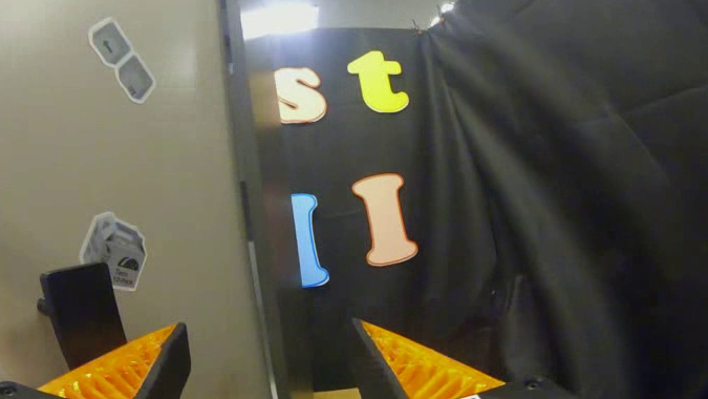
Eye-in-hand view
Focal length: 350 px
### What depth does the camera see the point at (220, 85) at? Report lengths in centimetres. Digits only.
27.4

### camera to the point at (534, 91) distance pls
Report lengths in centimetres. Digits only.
76.8

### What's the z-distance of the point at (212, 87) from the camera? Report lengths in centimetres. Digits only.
25.9

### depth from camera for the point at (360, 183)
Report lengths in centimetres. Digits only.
101.4

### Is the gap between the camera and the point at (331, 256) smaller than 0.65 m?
No.

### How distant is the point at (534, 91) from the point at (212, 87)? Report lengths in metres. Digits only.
0.830

